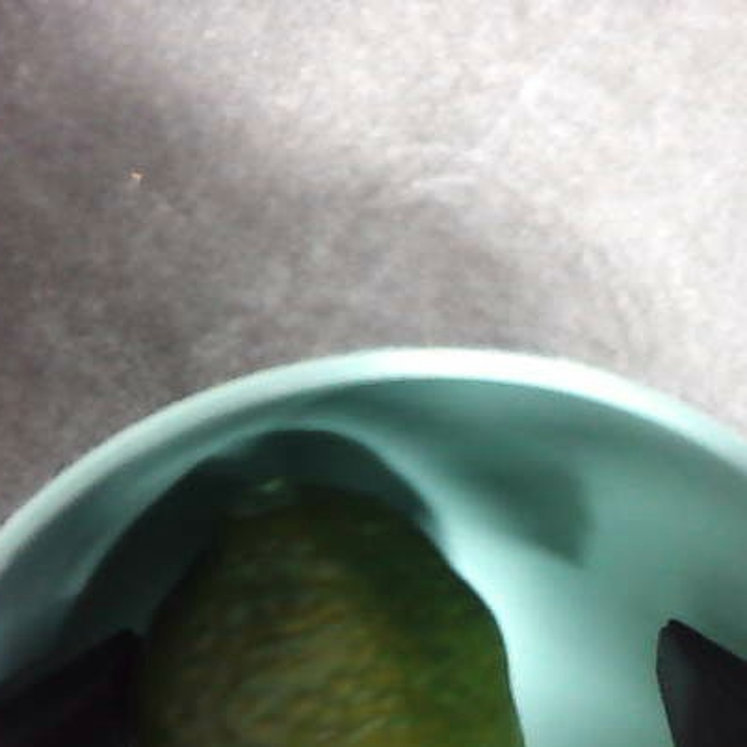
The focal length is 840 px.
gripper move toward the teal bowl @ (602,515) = Right by 3.0cm, up by 1.4cm and forward by 1.6cm
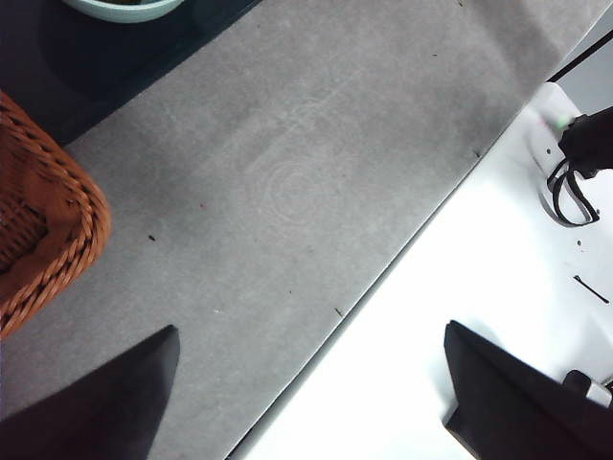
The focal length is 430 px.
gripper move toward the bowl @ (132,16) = Left by 13.1cm, up by 10.5cm and forward by 24.4cm
